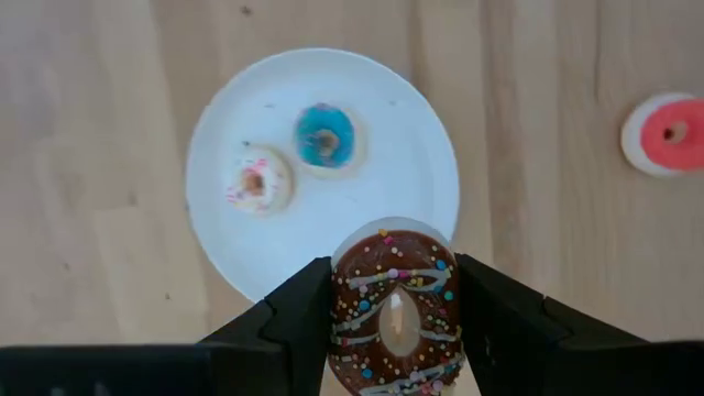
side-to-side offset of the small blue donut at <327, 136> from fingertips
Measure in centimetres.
2.9 centimetres left, approximately.
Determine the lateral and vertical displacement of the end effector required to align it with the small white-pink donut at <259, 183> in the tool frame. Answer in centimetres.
The alignment correction needed for the small white-pink donut at <259, 183> in gripper coordinates is 8.1 centimetres left and 2.0 centimetres down.
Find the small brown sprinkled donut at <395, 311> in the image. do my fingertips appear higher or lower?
In the image, the fingertips appear higher than the small brown sprinkled donut at <395, 311>.
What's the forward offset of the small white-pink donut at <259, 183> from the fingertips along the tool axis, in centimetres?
15.2 centimetres more.
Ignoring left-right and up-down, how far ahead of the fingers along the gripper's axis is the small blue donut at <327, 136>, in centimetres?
Roughly 14.7 centimetres ahead of the tips.
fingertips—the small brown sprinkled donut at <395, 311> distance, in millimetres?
The fingertips are 23 millimetres from the small brown sprinkled donut at <395, 311>.
